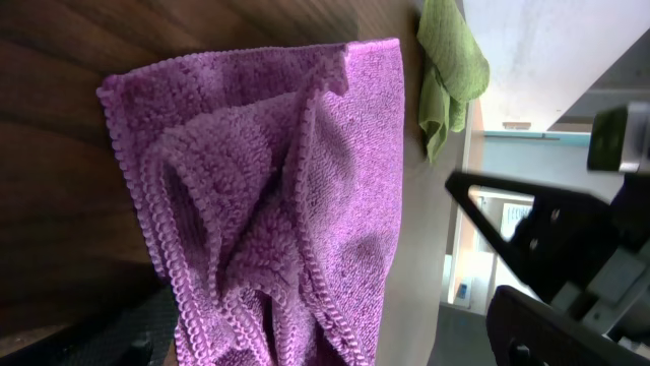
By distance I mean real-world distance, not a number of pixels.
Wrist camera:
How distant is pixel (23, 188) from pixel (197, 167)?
roughly 33 mm
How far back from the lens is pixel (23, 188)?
roughly 65 mm
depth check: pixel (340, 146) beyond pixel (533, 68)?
no
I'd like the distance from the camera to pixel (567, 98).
roughly 1263 mm
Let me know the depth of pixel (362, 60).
roughly 133 mm
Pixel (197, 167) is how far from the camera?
roughly 82 mm
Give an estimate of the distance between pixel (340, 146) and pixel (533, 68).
roughly 1125 mm
